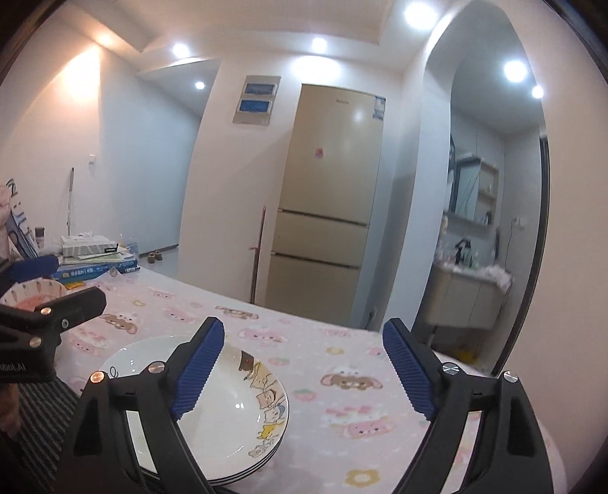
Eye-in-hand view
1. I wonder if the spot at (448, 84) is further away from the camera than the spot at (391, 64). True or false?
false
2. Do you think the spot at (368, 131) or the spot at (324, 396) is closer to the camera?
spot at (324, 396)
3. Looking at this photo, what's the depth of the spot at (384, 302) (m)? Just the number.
1.49
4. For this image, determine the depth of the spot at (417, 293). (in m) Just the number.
1.39
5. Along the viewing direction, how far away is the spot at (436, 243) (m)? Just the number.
1.33
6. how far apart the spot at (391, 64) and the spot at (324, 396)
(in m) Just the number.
2.34
